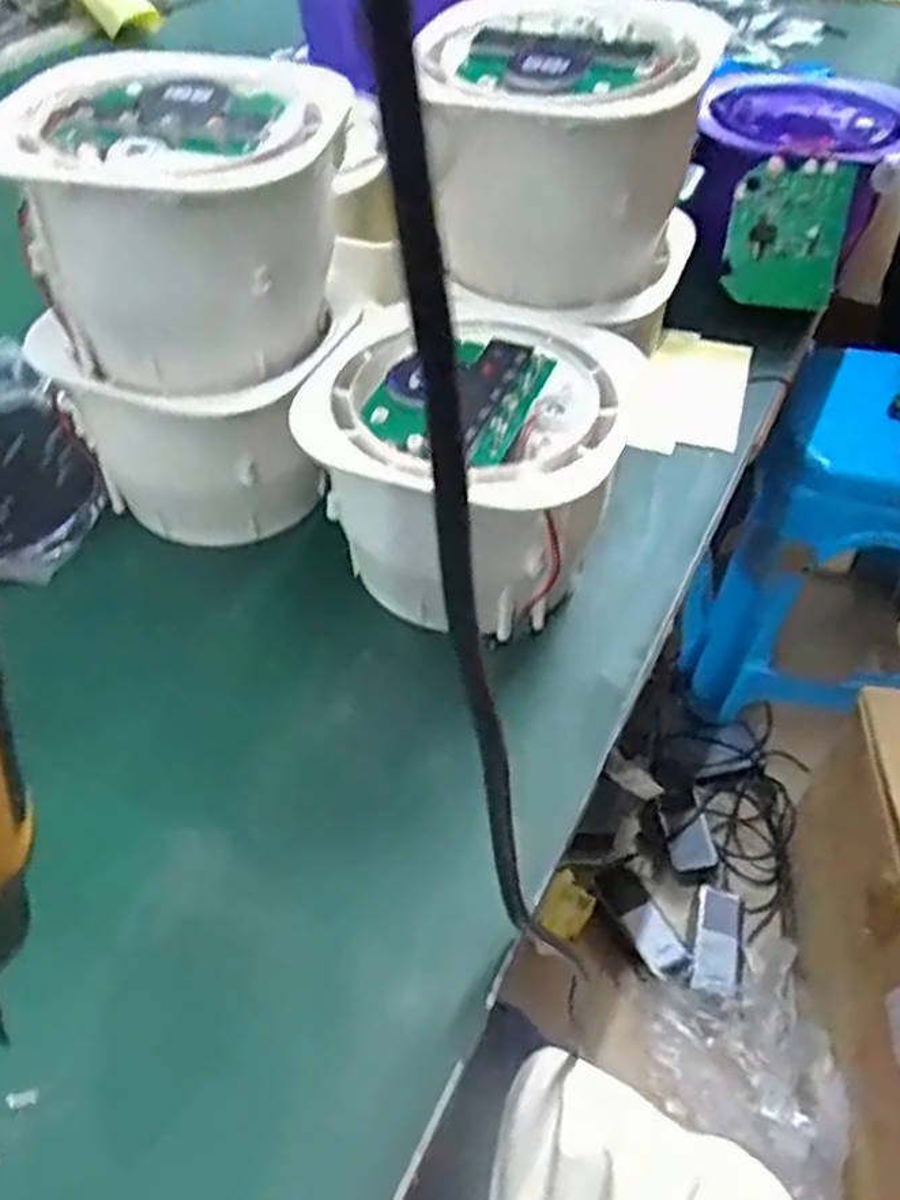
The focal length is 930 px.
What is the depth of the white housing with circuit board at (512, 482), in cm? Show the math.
Edge pixels: (288, 416), (637, 416)
Real span ≈ 16.0 cm
Apparent span = 637 − 288 = 349 px
Depth = focal length × real span / apparent span = 930 × 16.0 / 349 = 42.6 cm
